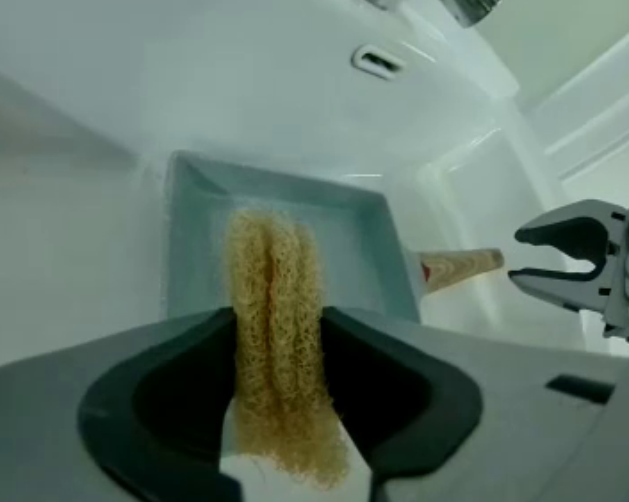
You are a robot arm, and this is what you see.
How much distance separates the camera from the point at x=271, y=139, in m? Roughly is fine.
0.19 metres
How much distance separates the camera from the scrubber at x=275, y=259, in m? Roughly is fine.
0.10 metres
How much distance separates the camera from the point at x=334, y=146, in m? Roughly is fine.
0.23 metres
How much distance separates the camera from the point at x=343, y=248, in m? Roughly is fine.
0.24 metres
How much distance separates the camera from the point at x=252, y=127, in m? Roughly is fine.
0.17 metres
